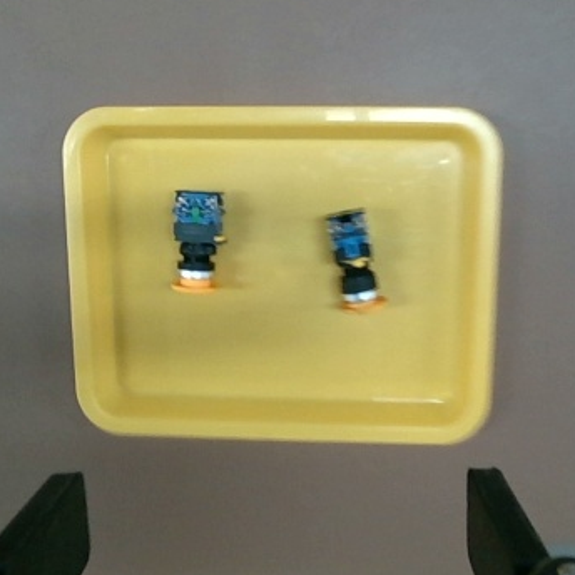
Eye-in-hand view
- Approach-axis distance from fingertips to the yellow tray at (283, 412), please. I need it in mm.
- 357 mm forward.
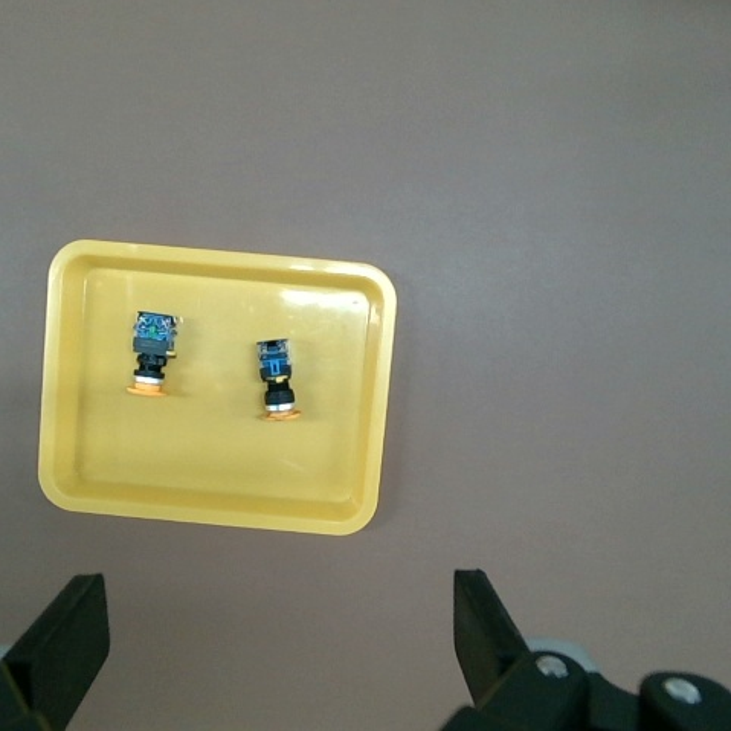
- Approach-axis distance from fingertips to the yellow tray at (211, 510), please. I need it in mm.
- 403 mm forward.
